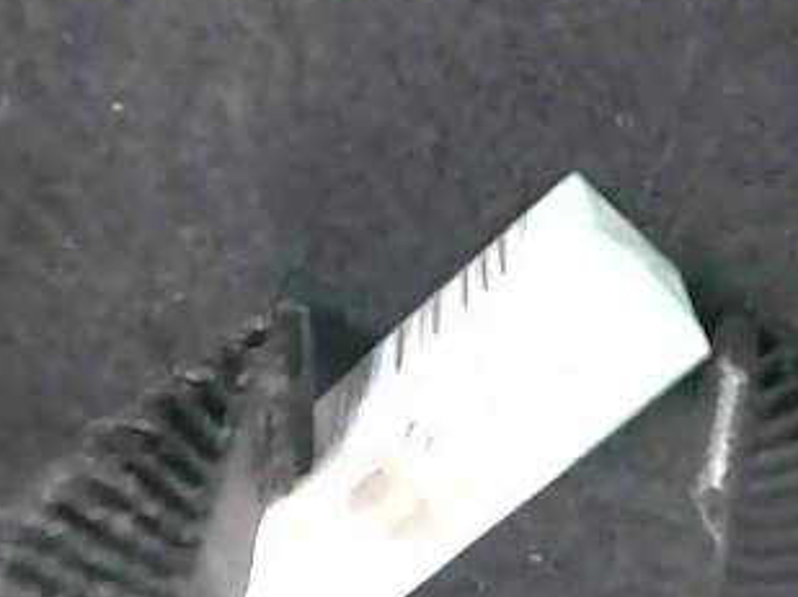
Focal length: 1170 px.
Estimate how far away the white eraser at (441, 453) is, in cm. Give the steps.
True span ≈ 2.2 cm
Endpoints: (361, 361), (501, 521)
Span in pixels = √((501 − 361)² + (521 − 361)²) = 213 px
Depth = focal length × true span ÷ span in pixels = 1170 × 2.2 ÷ 213 = 12.1 cm
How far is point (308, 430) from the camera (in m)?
0.118
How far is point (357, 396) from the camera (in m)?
0.121
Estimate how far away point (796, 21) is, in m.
0.110
